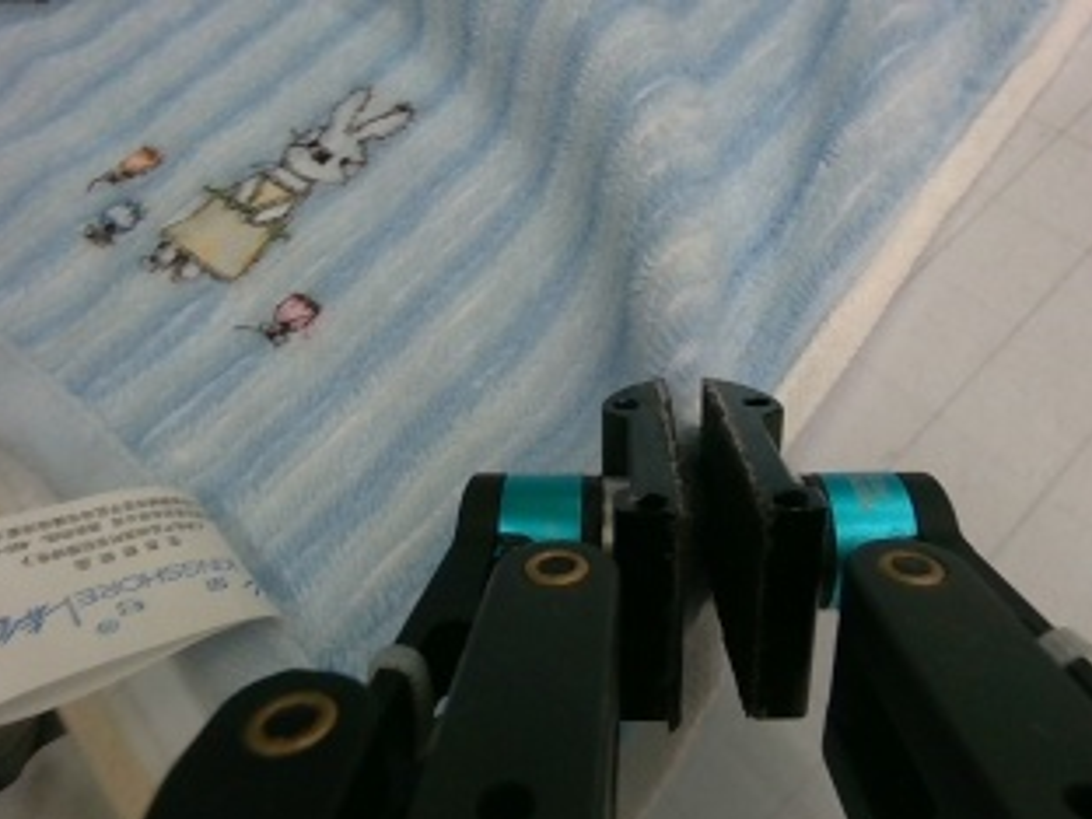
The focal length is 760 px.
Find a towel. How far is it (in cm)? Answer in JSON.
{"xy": [288, 243], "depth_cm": 14.5}
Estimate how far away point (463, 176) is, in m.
0.15
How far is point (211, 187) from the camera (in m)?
0.15
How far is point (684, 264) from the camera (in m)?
0.11
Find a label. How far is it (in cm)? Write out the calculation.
Location: (113, 586)
Edge pixels: (60, 505), (117, 678)
Span in the image = sqrt((117 - 60)**2 + (678 - 505)**2) = 182 px
True span ~ 2.6 cm
Distance = focal length * true span / span in the image = 760 * 2.6 / 182 = 10.9 cm
